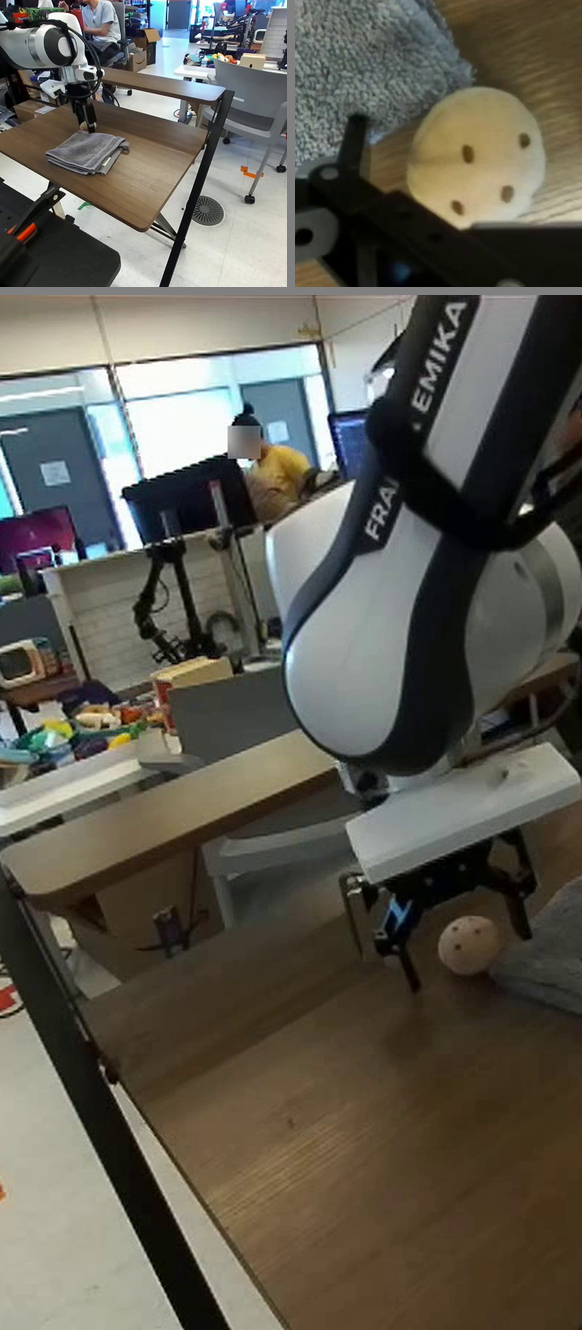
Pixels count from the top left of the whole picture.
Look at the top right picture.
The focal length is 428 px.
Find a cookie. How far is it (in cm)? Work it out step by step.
Position in the image: (477, 153)
Endpoints: (417, 129), (541, 186)
Apparent size = sqrt((541 - 417)**2 + (186 - 129)**2) = 136 px
Actual size ~ 4.9 cm
Depth = focal length * actual size / apparent size = 428 * 4.9 / 136 = 15.4 cm
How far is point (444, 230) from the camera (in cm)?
8.6
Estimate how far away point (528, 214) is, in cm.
17.9
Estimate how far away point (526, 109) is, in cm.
15.4
